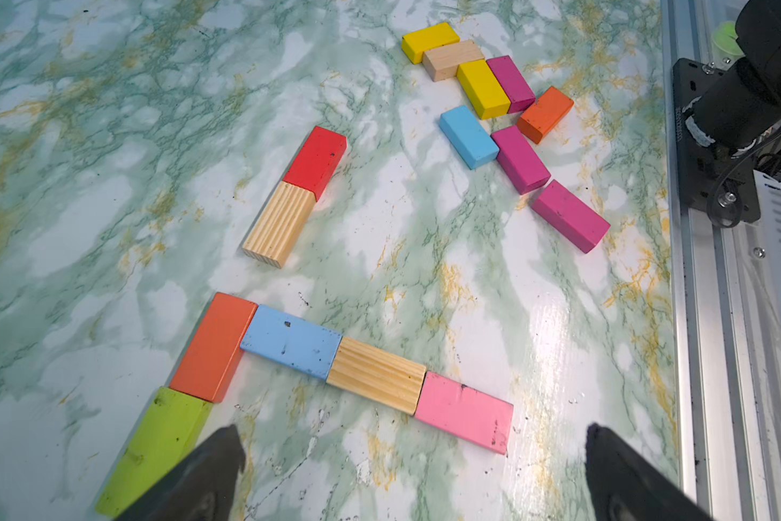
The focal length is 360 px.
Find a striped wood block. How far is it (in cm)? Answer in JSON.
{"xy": [376, 375], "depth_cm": 23.3}
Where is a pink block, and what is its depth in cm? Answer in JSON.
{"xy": [465, 410], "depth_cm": 22.9}
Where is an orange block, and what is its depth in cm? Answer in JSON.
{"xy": [214, 346], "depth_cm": 22.9}
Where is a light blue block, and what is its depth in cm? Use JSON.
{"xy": [293, 348], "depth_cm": 23.4}
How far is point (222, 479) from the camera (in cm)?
8.9
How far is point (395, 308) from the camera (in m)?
0.268
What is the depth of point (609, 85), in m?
0.402
